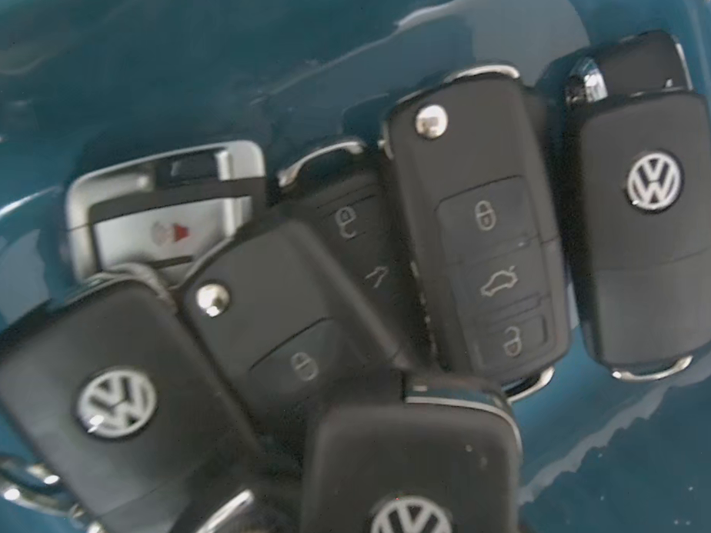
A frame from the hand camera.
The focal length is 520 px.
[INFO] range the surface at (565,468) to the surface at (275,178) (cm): 11.9
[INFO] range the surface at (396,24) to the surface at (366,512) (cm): 9.3
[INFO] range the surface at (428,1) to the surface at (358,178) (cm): 4.3
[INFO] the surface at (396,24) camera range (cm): 11.4
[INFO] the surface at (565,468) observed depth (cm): 15.6
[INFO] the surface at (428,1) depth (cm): 11.4
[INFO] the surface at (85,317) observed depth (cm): 9.0
